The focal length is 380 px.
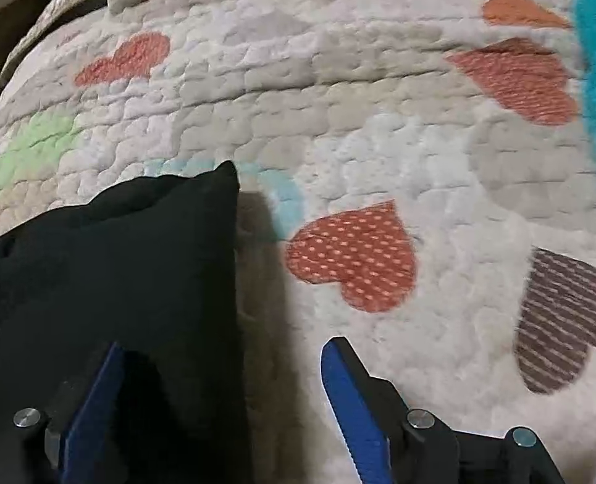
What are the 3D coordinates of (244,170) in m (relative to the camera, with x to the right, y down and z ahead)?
(-0.030, -0.041, 0.212)

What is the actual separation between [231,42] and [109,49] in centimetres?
12.5

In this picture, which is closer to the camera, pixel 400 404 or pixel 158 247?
pixel 400 404

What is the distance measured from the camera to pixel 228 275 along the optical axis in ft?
0.500

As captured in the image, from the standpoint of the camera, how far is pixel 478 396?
0.144 meters

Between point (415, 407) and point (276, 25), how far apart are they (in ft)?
0.912

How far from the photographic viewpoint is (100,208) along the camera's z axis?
0.179m

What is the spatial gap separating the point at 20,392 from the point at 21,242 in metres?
0.092

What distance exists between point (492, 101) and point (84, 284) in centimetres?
25.2

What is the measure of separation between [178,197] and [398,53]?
0.177m

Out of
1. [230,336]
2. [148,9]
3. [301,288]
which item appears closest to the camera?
[230,336]

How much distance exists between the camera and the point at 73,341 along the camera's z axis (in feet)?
0.413

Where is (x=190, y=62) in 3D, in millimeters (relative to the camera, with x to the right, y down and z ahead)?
(-77, -138, 259)

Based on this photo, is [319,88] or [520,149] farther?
[319,88]

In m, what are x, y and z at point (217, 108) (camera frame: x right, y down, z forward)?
(-0.051, -0.088, 0.236)

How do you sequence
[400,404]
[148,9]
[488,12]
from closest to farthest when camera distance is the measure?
[400,404] → [488,12] → [148,9]

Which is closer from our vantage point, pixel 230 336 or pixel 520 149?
pixel 230 336

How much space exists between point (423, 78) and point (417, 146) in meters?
0.058

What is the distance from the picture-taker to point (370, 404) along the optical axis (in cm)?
8.5

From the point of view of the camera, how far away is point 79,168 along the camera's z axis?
0.732 ft

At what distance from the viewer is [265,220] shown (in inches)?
7.70

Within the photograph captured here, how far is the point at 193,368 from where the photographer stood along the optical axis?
4.80 inches

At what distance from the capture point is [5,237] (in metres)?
0.176
